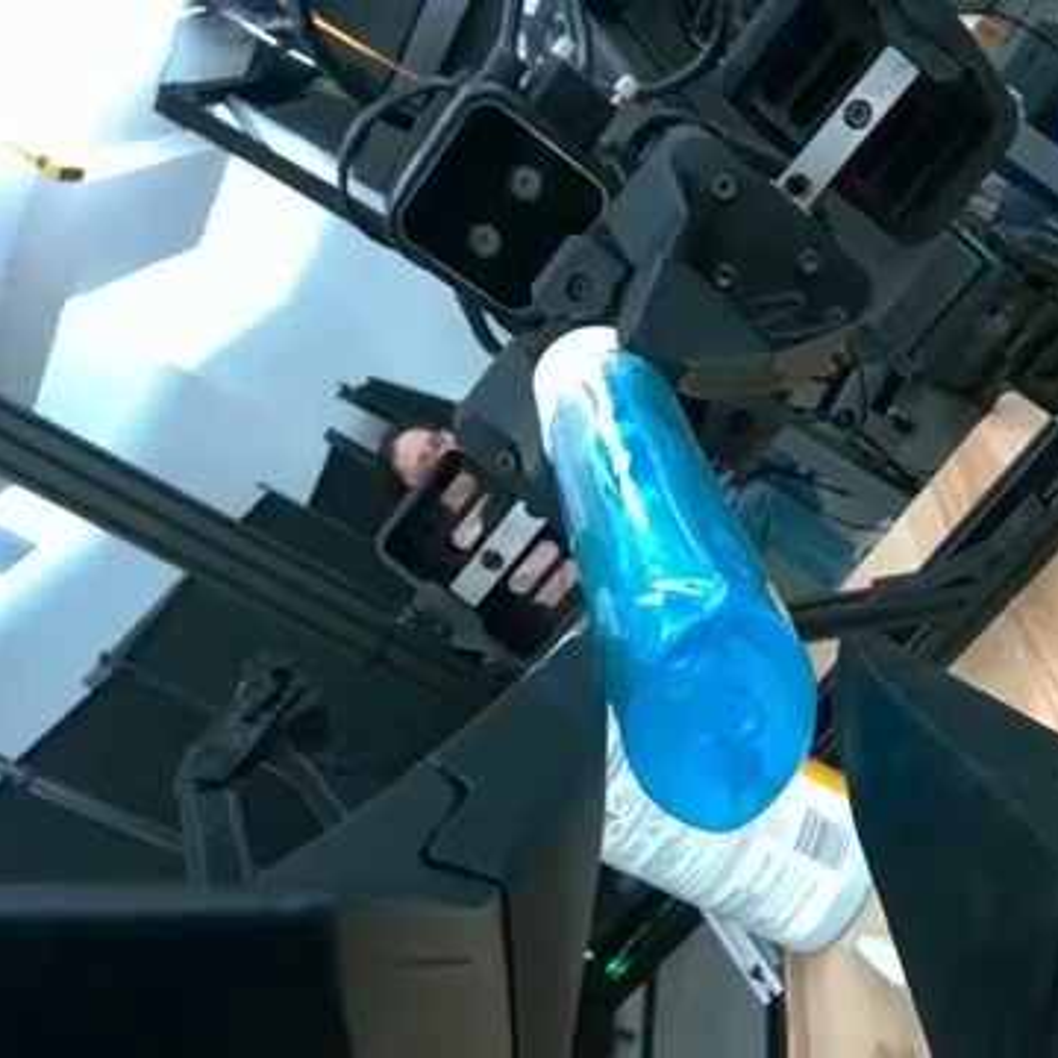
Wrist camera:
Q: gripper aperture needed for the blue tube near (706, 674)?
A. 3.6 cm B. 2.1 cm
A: B
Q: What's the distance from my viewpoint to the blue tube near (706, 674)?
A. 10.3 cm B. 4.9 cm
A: A
